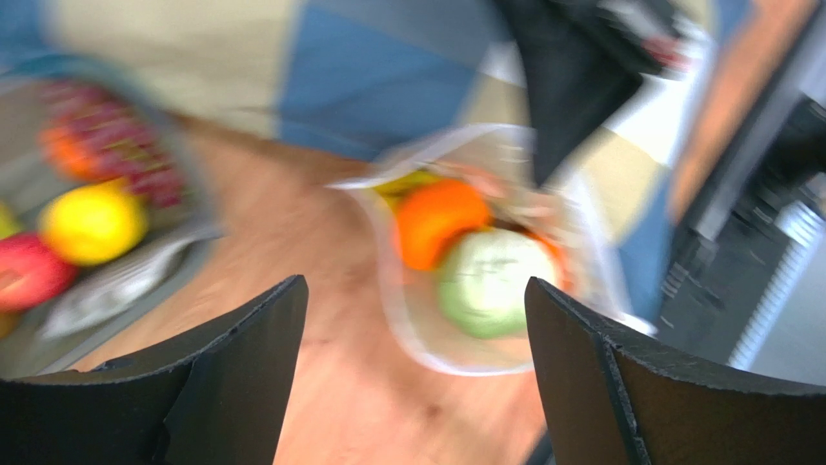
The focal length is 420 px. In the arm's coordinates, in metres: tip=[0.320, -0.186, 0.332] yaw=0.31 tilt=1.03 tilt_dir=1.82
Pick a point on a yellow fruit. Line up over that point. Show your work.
Yellow fruit: at (93, 220)
Where the gripper would land: (392, 296)
Error right in the image: about -0.269 m
Error up in the image: about 0.064 m
Image right, in the arm's axes = (cos(yaw), sin(yaw)) = (cos(0.31), sin(0.31)) = (0.952, 0.305)
Image up, in the arm's axes = (-sin(yaw), cos(yaw)) = (-0.305, 0.952)
Move = error right * image right + error up * image up = -0.269 * (0.952, 0.305) + 0.064 * (-0.305, 0.952) = (-0.276, -0.021) m
Target = tip + move = (0.320, -0.186) + (-0.276, -0.021) = (0.044, -0.207) m
Length of the move = sqrt((-0.276)^2 + (-0.021)^2) = 0.277 m
Lined up already (within 0.02 m)? 0.277 >= 0.02, so no
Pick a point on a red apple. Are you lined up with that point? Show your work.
Red apple: at (35, 275)
Where the gripper would land: (392, 296)
Error right in the image: about -0.316 m
Error up in the image: about 0.015 m
Image right, in the arm's axes = (cos(yaw), sin(yaw)) = (cos(0.31), sin(0.31)) = (0.952, 0.305)
Image up, in the arm's axes = (-sin(yaw), cos(yaw)) = (-0.305, 0.952)
Move = error right * image right + error up * image up = -0.316 * (0.952, 0.305) + 0.015 * (-0.305, 0.952) = (-0.305, -0.082) m
Target = tip + move = (0.320, -0.186) + (-0.305, -0.082) = (0.015, -0.268) m
Length of the move = sqrt((-0.305)^2 + (-0.082)^2) = 0.316 m
Lined up (within 0.02 m)? 0.316 >= 0.02, so no
